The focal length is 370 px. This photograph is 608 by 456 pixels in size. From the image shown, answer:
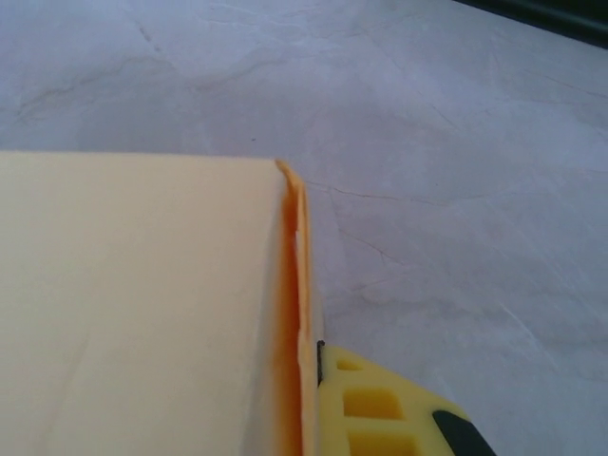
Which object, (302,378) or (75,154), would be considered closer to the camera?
(302,378)

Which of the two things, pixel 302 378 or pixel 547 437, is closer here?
pixel 302 378

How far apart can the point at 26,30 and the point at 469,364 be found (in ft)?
0.812

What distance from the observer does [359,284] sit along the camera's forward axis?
5.42 inches

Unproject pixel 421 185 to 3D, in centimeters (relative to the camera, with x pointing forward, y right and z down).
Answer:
(14.5, 4.7, -1.7)

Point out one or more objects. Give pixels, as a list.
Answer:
- pale panel (142,304)

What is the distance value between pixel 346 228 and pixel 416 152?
42 mm

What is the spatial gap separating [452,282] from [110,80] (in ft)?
0.562

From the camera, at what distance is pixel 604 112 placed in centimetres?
14.6

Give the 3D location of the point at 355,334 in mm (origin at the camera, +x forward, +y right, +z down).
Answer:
(133, 20, 38)

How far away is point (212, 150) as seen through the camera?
0.514 feet

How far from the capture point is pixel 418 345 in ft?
0.429

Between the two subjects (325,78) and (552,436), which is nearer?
(552,436)

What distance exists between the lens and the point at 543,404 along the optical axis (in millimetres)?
123

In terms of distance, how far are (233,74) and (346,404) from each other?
0.475 ft

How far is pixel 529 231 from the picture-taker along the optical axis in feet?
0.450

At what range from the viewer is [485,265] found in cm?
13.5

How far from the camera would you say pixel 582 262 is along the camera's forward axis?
0.133 meters
